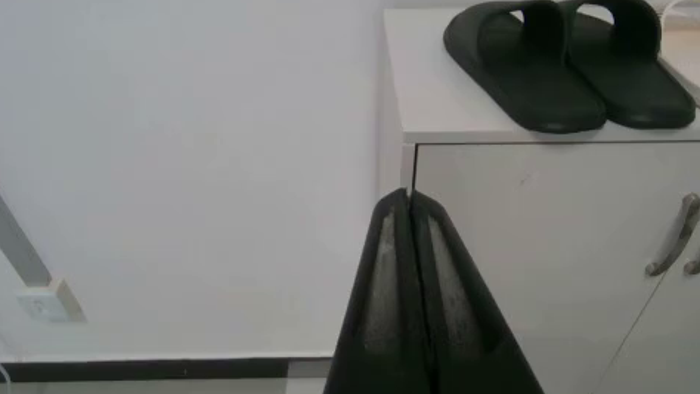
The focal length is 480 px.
lens-to-point 229,315 distance:
808 millimeters
point 334,71 z distance from camera:
557 millimeters
point 80,340 distance from lens:
841 millimeters
point 11,46 camera depth:
531 millimeters
dist point 157,33 to point 15,366:
723 millimeters
estimated depth of point 15,366:
874 millimeters
point 508,250 depth (from camera):
370 millimeters
